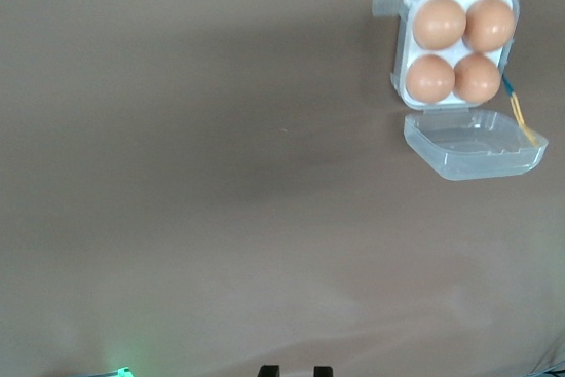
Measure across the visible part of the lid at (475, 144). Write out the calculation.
Actual size ≈ 12.0 cm
Endpoints: (408, 144), (547, 144)
Apparent size = 547 - 408 = 139 px
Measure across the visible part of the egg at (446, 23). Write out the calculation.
Actual size ≈ 4.5 cm
Endpoints: (413, 23), (465, 23)
Apparent size = 465 - 413 = 52 px
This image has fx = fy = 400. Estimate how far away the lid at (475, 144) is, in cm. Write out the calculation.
Depth = focal length × actual size / apparent size = 400 × 12.0 / 139 = 34.5 cm
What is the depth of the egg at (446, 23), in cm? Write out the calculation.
Depth = focal length × actual size / apparent size = 400 × 4.5 / 52 = 34.6 cm
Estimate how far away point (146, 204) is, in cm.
42.5
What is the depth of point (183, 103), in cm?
37.1
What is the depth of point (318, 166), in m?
0.443
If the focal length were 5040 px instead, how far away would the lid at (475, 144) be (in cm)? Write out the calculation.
Depth = focal length × actual size / apparent size = 5040 × 12.0 / 139 = 435.1 cm
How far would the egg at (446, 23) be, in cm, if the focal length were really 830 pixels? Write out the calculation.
Depth = focal length × actual size / apparent size = 830 × 4.5 / 52 = 71.8 cm
